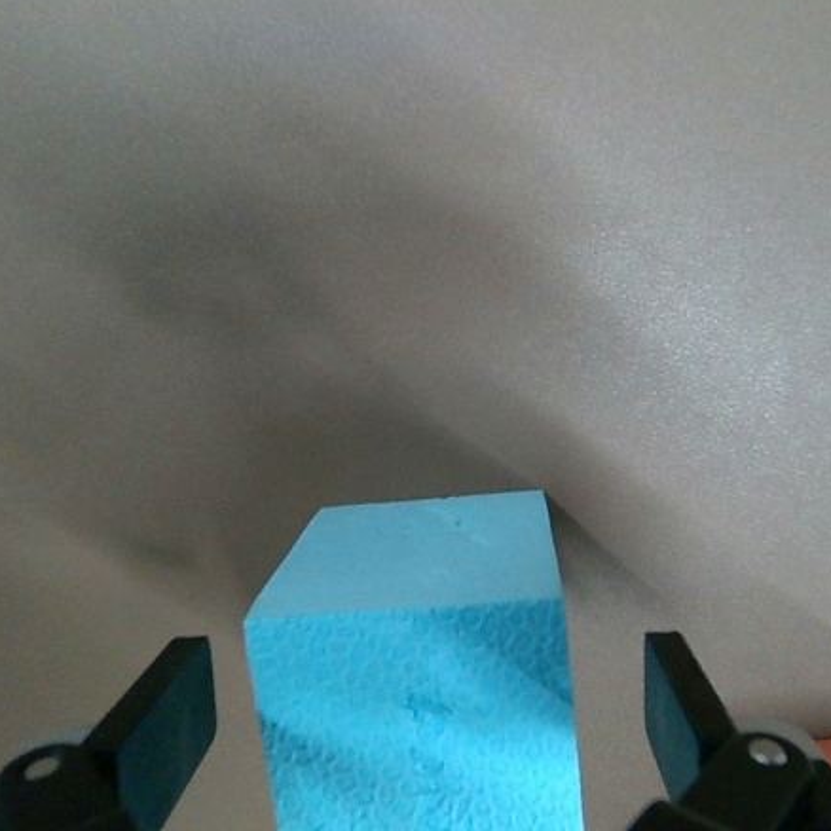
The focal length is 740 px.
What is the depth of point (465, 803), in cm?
13.5
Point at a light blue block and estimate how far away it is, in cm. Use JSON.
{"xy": [408, 627], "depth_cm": 13.0}
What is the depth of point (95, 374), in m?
0.186
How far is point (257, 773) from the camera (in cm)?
20.4
